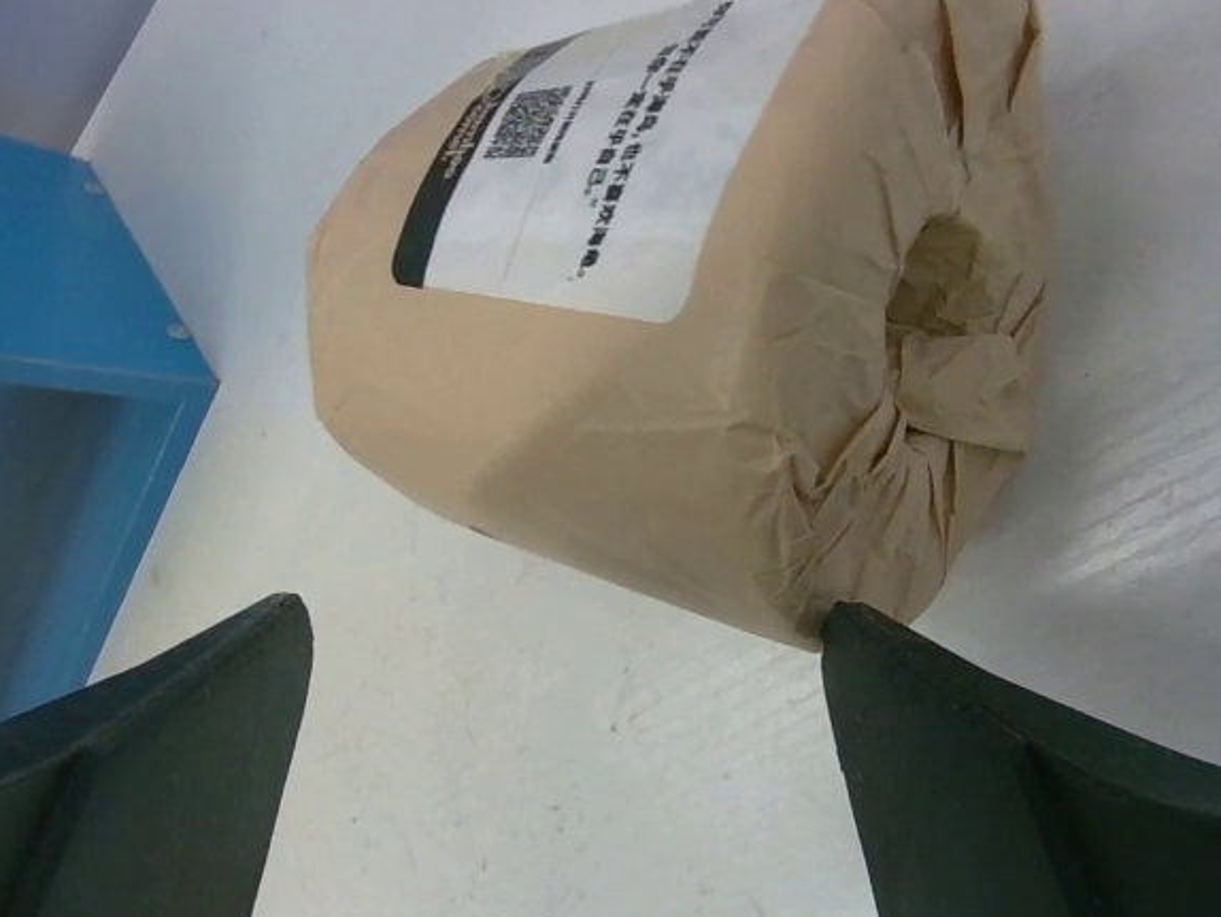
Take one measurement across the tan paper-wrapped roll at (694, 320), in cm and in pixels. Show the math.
Actual span ≈ 13.2 cm
Endpoints: (311, 320), (1036, 320)
Span in pixels = 1036 - 311 = 725 px
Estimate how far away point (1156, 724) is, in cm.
17.2
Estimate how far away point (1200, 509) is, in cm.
16.8
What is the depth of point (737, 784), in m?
0.23
